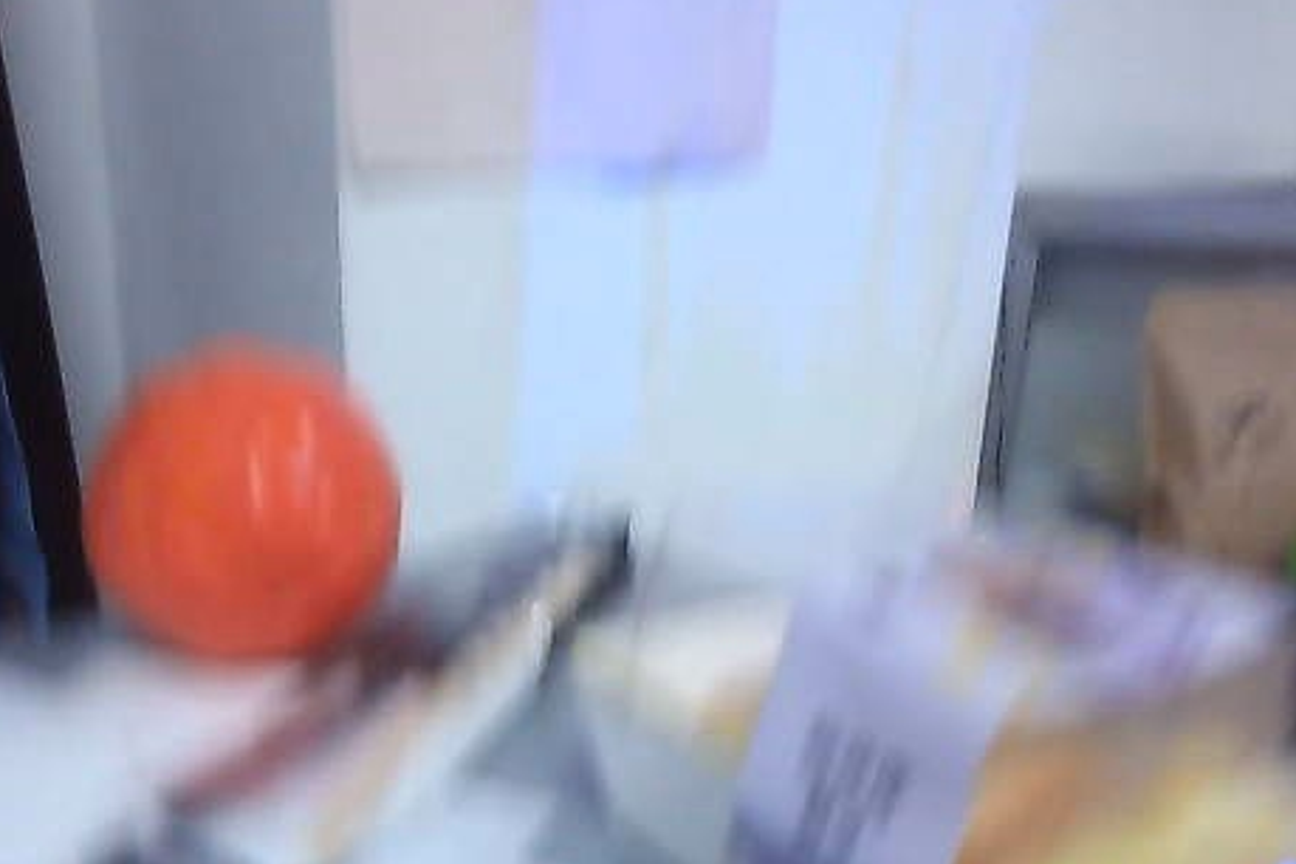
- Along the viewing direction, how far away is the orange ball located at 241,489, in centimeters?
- The orange ball located at 241,489 sits about 28.6 cm away.
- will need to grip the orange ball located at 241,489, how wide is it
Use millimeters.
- My estimate is 72 mm.
